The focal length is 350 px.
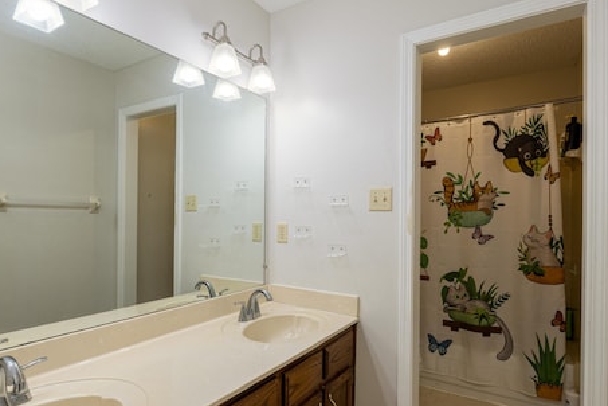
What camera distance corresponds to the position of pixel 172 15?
153 centimetres

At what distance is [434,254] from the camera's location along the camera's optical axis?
2.73 metres

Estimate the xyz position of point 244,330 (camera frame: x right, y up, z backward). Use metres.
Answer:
(-0.27, -0.58, -1.54)

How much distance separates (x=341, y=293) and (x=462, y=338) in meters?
1.34

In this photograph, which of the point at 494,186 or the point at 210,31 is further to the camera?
the point at 494,186

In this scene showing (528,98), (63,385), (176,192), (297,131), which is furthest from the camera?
(528,98)

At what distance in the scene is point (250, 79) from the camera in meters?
1.94

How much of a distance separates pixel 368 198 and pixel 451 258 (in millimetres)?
1287

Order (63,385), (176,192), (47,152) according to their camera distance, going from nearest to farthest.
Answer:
(63,385) → (47,152) → (176,192)

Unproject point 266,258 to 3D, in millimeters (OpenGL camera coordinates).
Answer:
(-226, -331, -2022)

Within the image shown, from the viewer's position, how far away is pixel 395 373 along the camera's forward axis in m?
1.65

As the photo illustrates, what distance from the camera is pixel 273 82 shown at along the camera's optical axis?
1.95 m

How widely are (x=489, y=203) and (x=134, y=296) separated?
237 centimetres

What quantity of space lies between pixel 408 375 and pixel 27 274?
5.20 feet

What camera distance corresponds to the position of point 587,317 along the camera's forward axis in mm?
1308

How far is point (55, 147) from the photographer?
45.0 inches

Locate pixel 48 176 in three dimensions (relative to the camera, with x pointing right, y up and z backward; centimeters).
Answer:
(-85, 9, -112)

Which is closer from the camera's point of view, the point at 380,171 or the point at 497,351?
the point at 380,171

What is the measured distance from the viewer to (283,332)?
5.74 feet

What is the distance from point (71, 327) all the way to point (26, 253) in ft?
0.94

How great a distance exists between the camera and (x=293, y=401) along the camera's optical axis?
1240 millimetres

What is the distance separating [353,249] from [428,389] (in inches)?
63.9

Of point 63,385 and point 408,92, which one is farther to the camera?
point 408,92
